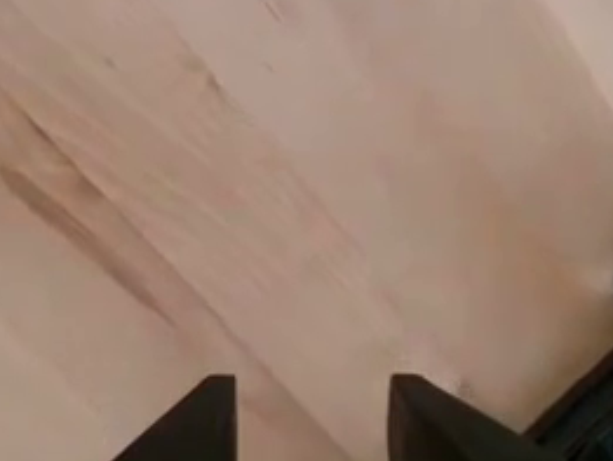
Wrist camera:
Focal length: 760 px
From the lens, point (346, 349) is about 25.1 cm away.
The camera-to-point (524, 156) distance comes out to 25.7 cm.
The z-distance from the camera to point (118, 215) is 22.6 cm.
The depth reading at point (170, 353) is 23.6 cm.
